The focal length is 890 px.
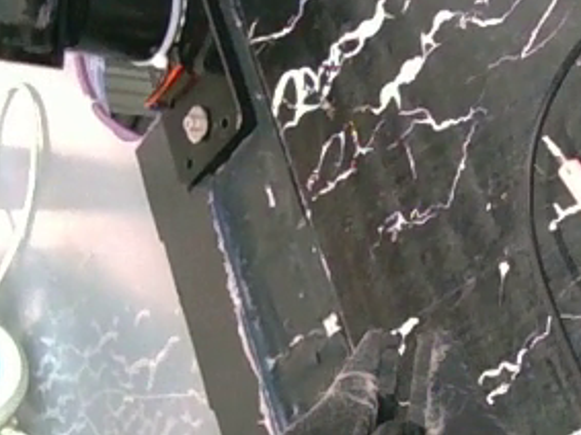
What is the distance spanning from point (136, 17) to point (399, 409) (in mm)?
415

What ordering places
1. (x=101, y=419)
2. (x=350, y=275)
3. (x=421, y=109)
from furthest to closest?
(x=101, y=419)
(x=350, y=275)
(x=421, y=109)

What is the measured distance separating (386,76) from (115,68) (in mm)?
249

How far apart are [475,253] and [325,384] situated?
0.384ft

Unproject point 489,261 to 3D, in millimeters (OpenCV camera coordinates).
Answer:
(78, 17, 339)

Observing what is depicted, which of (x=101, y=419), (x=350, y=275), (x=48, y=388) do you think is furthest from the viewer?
(x=48, y=388)

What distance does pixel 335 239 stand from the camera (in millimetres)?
415

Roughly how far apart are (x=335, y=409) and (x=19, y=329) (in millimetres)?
655

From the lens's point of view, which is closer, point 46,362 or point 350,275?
point 350,275

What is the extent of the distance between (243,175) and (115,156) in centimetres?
14.1

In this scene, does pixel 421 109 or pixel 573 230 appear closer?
pixel 573 230

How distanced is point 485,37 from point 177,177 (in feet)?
0.78

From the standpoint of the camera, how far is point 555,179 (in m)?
0.31

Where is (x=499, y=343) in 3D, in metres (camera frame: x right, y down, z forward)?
(0.081, 0.049, 0.334)

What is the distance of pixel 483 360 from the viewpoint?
13.41 inches

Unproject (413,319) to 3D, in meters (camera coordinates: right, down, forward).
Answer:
(0.052, 0.043, 0.372)

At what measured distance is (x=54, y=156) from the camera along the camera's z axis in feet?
2.22

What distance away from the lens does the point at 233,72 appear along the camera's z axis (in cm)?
48.2

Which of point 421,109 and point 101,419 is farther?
point 101,419

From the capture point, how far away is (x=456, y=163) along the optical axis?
1.164ft

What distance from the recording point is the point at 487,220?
341 millimetres

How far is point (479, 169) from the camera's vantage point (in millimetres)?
345

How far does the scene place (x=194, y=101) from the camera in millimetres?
511
